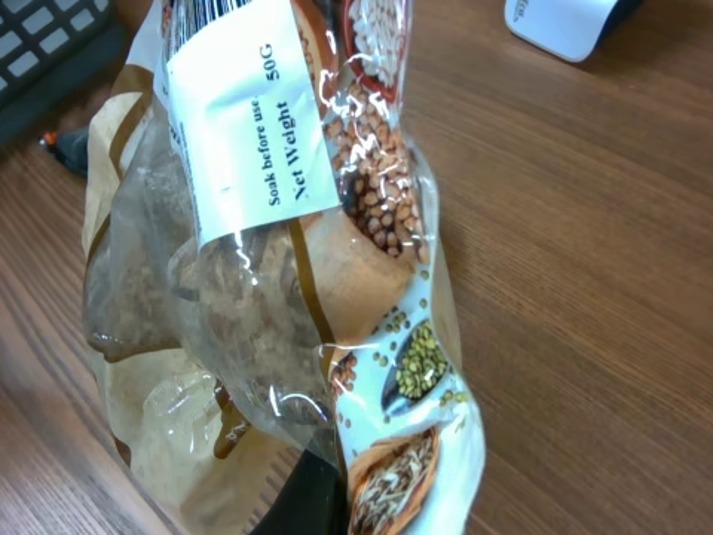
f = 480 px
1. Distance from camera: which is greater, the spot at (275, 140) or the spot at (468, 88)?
It would be the spot at (468, 88).
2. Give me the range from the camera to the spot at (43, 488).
Somewhere near 320 millimeters.
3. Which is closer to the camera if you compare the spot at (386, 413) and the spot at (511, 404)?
Going with the spot at (386, 413).
